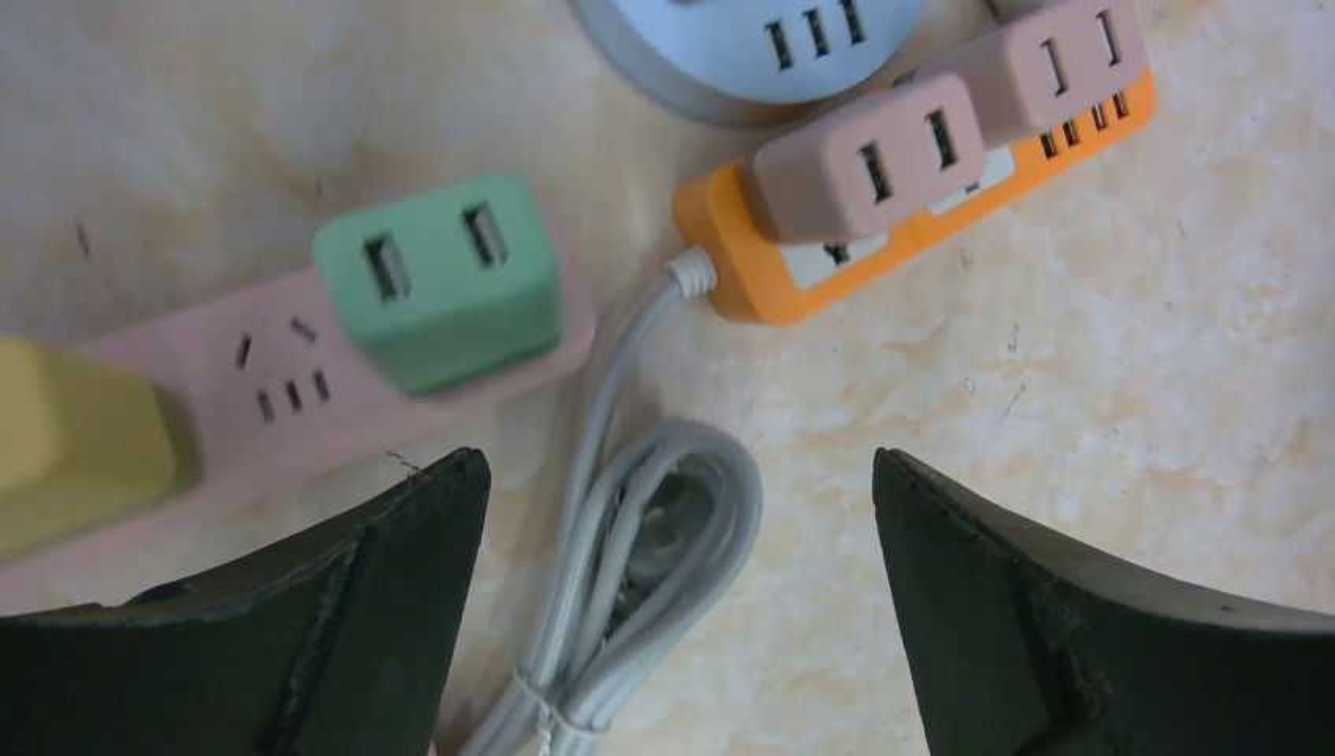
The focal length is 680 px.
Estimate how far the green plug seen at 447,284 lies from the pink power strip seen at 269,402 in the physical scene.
About 6.5 centimetres.

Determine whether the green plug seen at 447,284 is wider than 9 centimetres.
No.

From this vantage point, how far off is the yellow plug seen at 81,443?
About 11.8 centimetres.

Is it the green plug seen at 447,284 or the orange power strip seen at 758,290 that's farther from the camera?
The orange power strip.

